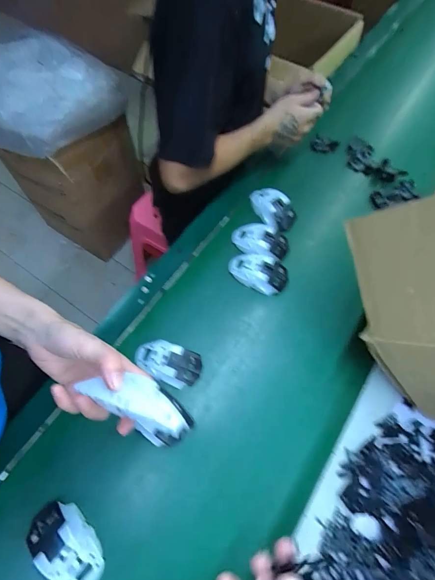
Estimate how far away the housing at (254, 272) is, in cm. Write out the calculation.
Edges: (230, 259), (286, 285)
Actual size ≈ 12.3 cm
Size in the image = √((286 − 230)² + (285 − 259)²) = 62 px
Focal length ≈ 290 px
Depth = focal length × actual size / size in the image = 290 × 12.3 / 62 = 57.5 cm
